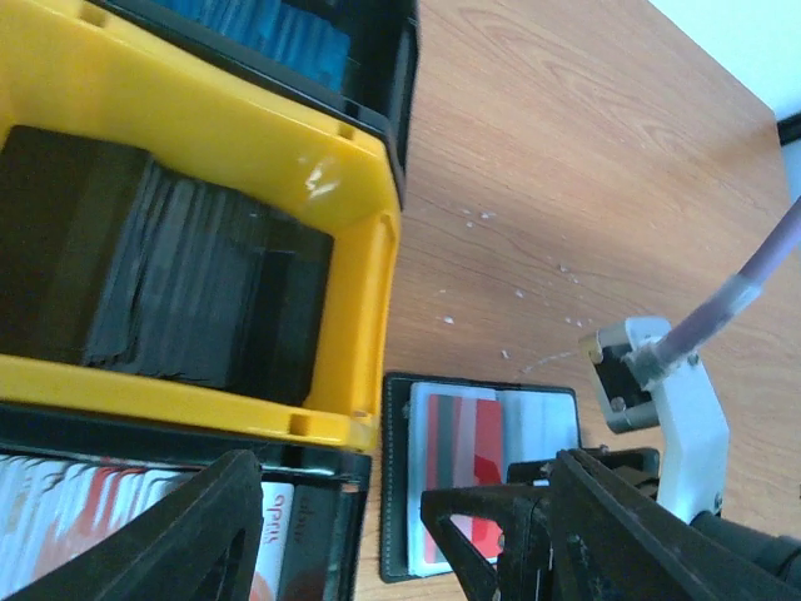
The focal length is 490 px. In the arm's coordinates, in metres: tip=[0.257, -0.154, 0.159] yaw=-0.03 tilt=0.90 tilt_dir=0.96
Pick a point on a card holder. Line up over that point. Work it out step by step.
Card holder: at (396, 400)
Spot straight below the gripper: (278, 468)
Gap right in the image ≈ 0.090 m
Gap up in the image ≈ 0.030 m
Image right, in the arm's axes = (cos(yaw), sin(yaw)) = (cos(-0.03), sin(-0.03)) = (1.000, -0.030)
Image up, in the arm's axes = (-sin(yaw), cos(yaw)) = (0.030, 1.000)
Move = gap right × image right + gap up × image up = 0.090 × (1.000, -0.030) + 0.030 × (0.030, 1.000) = (0.091, 0.027) m
Goal = tip + move = (0.257, -0.154) + (0.091, 0.027) = (0.348, -0.127) m
Distance to move = √(0.091² + 0.027²) = 0.095 m
Lined up to begin with (within 0.02 m)? 0.095 ≥ 0.02, so no
